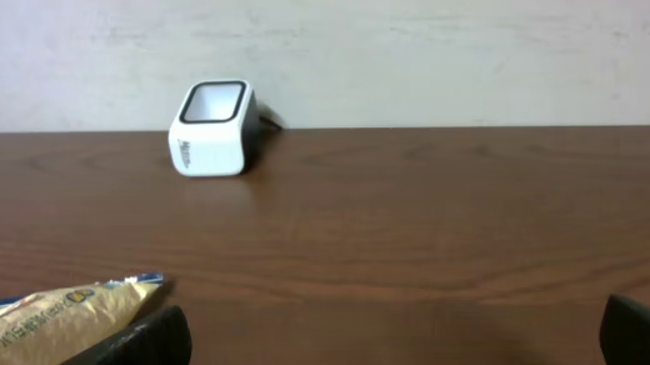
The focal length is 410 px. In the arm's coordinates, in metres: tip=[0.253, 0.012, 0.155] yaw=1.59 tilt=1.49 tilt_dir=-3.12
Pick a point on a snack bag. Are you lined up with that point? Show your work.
Snack bag: pixel (49, 324)
Spot straight below the gripper: below the picture
Offset right in the picture ~ -0.218 m
Offset up in the picture ~ 0.112 m
Picture right, in the arm's axes = (cos(yaw), sin(yaw)) = (cos(1.59), sin(1.59)) = (-0.019, 1.000)
Picture up, in the arm's axes = (-sin(yaw), cos(yaw)) = (-1.000, -0.019)
Move = offset right * picture right + offset up * picture up = -0.218 * (-0.019, 1.000) + 0.112 * (-1.000, -0.019) = (-0.108, -0.220) m
New position = tip + move = (0.253, 0.012) + (-0.108, -0.220) = (0.145, -0.208) m
Length of the move = sqrt((-0.108)**2 + (-0.220)**2) = 0.245 m
Lined up (within 0.02 m)? 0.245 >= 0.02, so no
